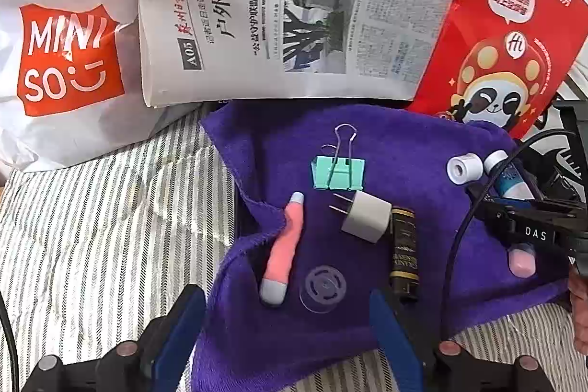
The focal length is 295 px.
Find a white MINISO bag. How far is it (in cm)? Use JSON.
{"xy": [57, 54], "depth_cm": 12.1}
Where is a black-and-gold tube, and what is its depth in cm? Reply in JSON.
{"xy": [404, 252], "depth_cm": 20.5}
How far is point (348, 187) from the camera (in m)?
0.239
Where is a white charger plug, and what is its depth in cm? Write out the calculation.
Position in the image: (366, 222)
Opposite edges: (351, 234), (368, 193)
Apparent size = sqrt((368 - 351)^2 + (234 - 193)^2) = 44 px
Real size ≈ 3.2 cm
Distance = focal length * real size / apparent size = 295 * 3.2 / 44 = 21.5 cm
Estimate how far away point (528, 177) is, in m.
0.261
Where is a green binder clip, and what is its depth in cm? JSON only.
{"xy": [337, 170], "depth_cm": 23.5}
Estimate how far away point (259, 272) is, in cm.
17.9
